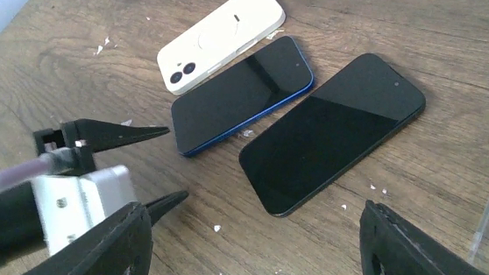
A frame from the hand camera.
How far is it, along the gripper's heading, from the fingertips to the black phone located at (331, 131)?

approx. 164 millimetres

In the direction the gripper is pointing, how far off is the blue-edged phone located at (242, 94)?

approx. 228 millimetres

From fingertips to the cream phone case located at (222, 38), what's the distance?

approx. 299 millimetres

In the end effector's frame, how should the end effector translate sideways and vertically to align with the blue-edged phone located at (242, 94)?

left by 13 millimetres and down by 62 millimetres

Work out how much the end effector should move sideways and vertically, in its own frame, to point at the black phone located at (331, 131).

right by 60 millimetres and down by 65 millimetres

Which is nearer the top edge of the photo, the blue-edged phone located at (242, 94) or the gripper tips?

the blue-edged phone located at (242, 94)

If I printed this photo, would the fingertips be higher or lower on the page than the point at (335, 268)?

higher

